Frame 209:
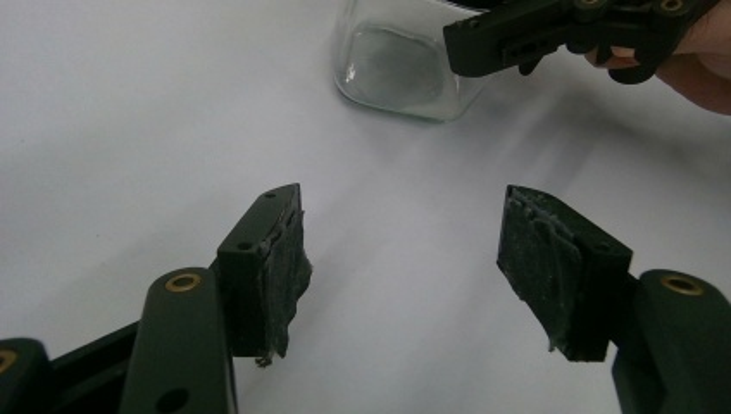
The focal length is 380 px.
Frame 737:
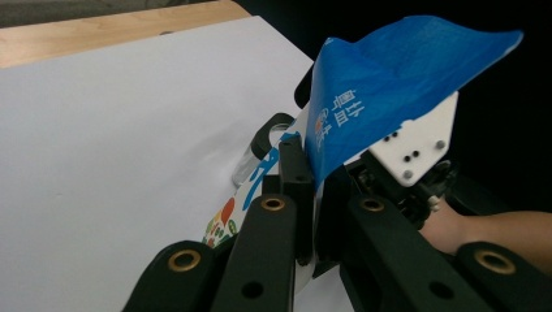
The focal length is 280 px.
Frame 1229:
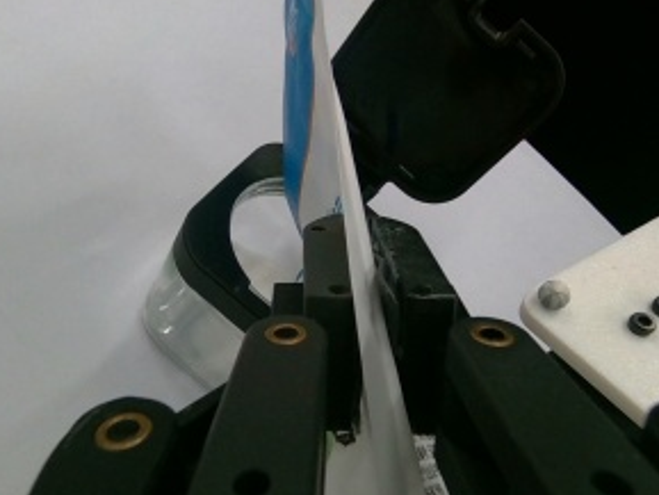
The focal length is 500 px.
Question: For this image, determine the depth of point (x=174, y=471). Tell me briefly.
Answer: About 5.8 centimetres.

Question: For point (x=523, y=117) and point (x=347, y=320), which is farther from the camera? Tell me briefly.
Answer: My answer is point (x=523, y=117).

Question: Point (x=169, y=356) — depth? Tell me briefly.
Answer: 21.3 centimetres.

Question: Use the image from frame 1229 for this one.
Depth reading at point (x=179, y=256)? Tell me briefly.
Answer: Close to 16.1 centimetres.

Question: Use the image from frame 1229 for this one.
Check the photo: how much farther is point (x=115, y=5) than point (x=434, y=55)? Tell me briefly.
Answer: 12.3 centimetres behind.

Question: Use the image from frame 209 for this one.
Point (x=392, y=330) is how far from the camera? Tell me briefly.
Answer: It's roughly 14.0 centimetres from the lens.

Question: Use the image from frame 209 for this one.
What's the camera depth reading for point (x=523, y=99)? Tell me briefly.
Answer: The depth is 22.4 centimetres.

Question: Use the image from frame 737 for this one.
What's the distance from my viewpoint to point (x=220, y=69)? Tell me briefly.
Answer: I'd estimate 45.9 centimetres.

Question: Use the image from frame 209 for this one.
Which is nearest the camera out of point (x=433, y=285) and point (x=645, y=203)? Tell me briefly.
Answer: Going with point (x=433, y=285).

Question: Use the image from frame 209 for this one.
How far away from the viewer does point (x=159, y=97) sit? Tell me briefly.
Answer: Looks like 15.8 centimetres.

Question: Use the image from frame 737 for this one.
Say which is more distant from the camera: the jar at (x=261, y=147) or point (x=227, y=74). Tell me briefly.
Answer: point (x=227, y=74)

